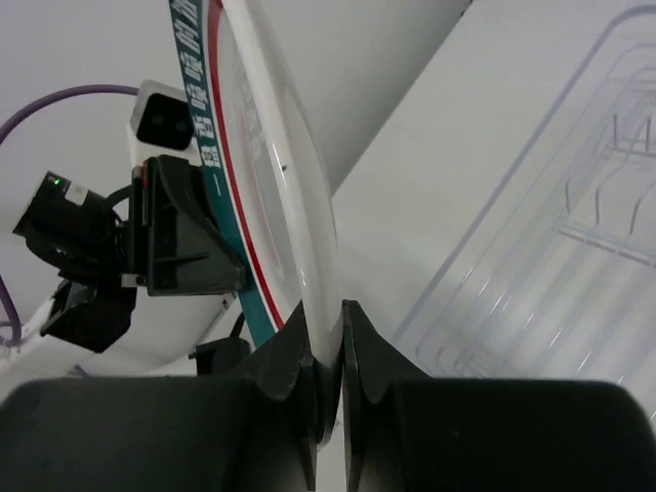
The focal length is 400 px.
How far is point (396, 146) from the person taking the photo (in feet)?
2.317

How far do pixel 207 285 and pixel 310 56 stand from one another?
2.111 feet

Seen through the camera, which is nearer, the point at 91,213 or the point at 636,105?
the point at 91,213

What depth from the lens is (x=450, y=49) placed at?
725 mm

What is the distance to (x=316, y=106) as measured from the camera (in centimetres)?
80.7

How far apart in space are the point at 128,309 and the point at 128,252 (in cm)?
10.4

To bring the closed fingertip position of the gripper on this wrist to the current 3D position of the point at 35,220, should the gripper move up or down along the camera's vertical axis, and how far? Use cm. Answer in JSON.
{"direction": "up", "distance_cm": 4.3}

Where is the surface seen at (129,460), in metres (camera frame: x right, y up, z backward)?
(-0.015, -0.016, -0.030)

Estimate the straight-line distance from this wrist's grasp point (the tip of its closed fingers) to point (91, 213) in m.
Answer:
0.261

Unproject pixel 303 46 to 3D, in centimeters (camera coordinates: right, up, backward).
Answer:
(-5.9, 38.1, -74.8)

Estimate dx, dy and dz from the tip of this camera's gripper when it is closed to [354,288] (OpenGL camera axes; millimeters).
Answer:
(31, -36, -473)

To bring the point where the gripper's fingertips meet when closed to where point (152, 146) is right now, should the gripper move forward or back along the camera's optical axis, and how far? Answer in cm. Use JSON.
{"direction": "forward", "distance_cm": 15.8}

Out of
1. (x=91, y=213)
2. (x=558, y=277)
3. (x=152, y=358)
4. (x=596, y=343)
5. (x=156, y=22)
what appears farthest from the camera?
(x=152, y=358)

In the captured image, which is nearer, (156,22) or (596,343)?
(596,343)

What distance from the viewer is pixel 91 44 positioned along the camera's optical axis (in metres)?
0.603

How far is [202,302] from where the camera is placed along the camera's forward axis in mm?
879

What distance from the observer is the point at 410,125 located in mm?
704

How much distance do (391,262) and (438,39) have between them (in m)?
0.566

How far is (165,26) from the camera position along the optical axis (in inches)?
25.00

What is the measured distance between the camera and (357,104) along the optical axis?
0.844m

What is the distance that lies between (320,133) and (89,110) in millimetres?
412

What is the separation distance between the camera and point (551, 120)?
1.667ft

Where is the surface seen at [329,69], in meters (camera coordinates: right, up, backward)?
(-0.012, 0.357, -0.788)

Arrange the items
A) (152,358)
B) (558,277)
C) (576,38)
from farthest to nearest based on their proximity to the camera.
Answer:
(152,358)
(576,38)
(558,277)

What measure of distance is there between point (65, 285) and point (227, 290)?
0.811 feet

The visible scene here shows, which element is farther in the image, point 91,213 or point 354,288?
point 354,288

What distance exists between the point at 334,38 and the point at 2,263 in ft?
2.330
